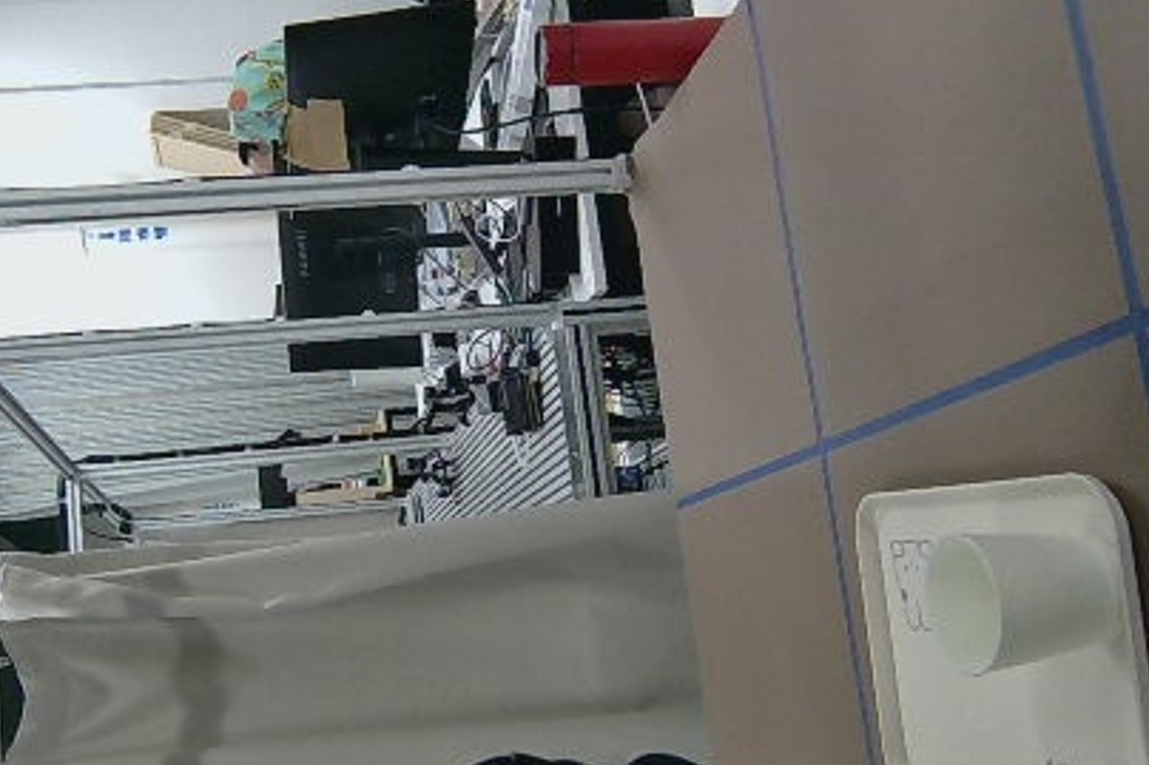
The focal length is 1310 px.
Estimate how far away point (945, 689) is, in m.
0.895
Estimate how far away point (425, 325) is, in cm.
207.5
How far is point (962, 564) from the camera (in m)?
0.715
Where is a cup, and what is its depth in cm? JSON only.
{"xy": [1011, 598], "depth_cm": 67.6}
